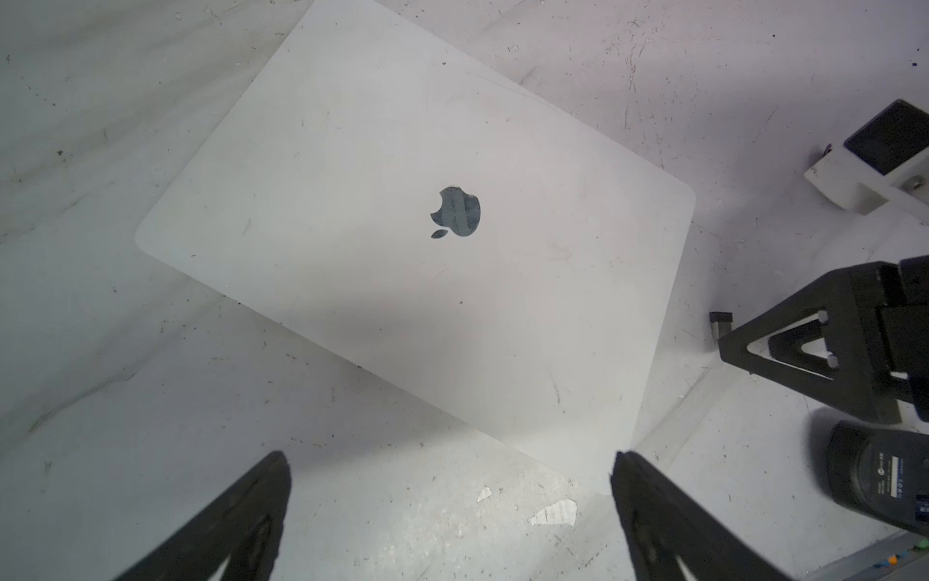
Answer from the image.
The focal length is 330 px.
### How far away is the apple logo at (459, 212) from the hand's fingertips? Use m. Leave out the unit.
0.148

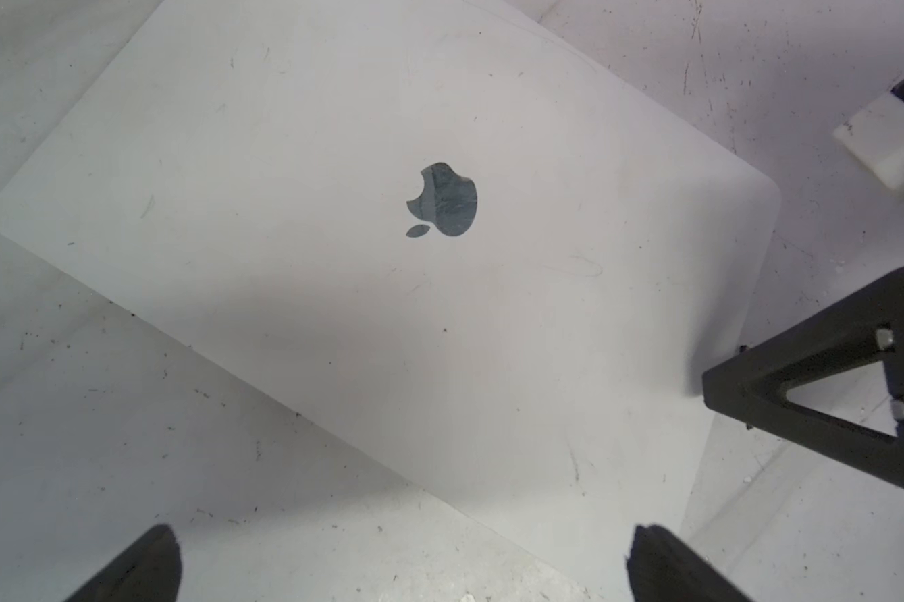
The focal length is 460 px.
### How far away is the laptop at (344, 175) from the hand's fingertips? Use m. Leave out the unit.
0.148

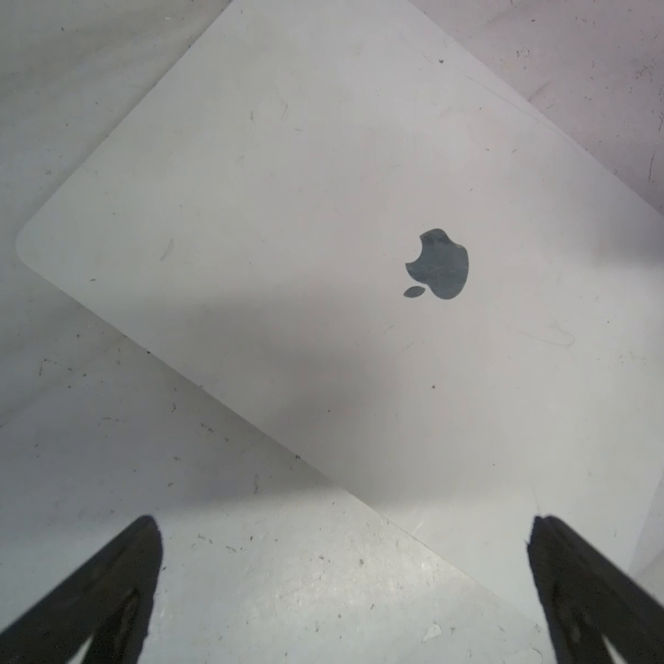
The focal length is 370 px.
### How far away is the apple logo at (440, 268) from the hand's fingertips? Use m. Leave out the unit.
0.123

